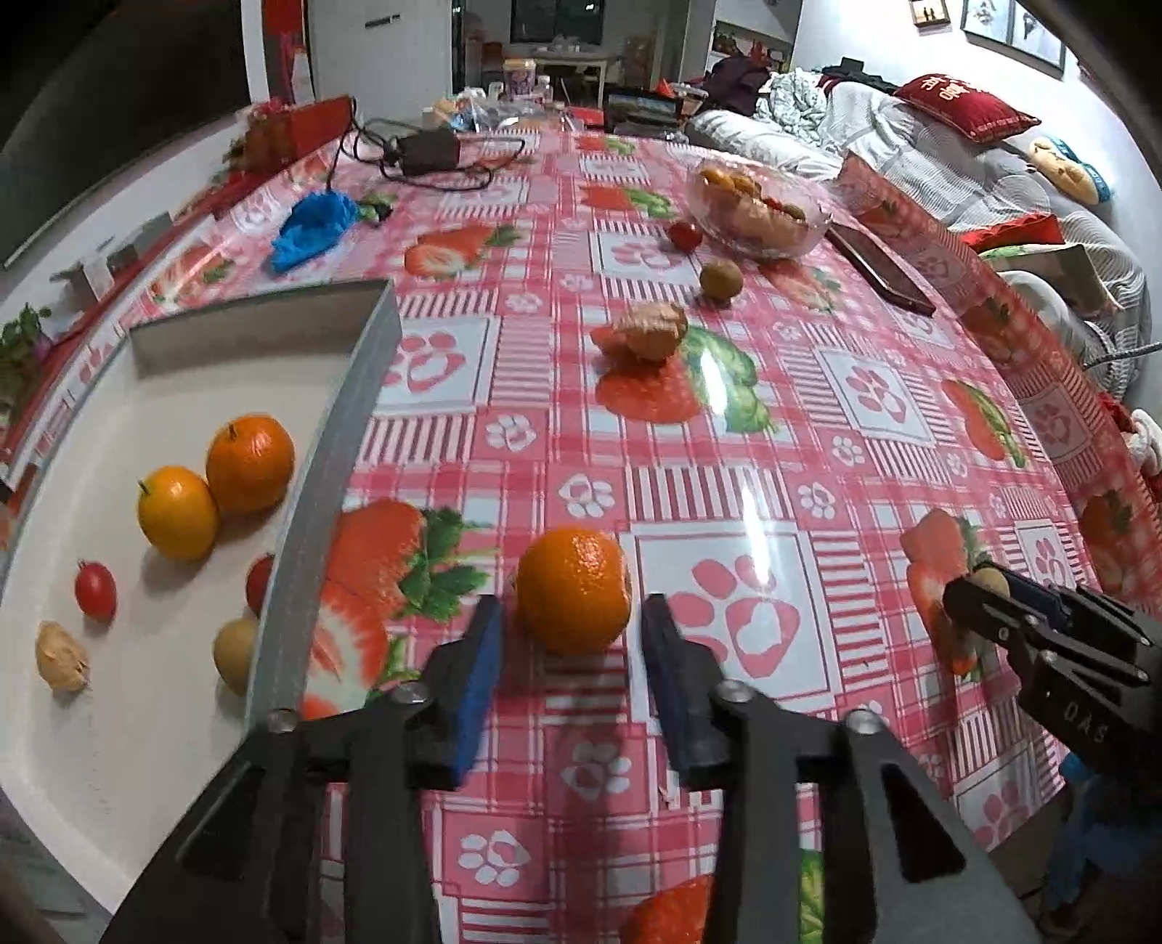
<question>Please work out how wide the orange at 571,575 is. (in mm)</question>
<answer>~28 mm</answer>
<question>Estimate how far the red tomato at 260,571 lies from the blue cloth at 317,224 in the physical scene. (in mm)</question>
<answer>~311 mm</answer>
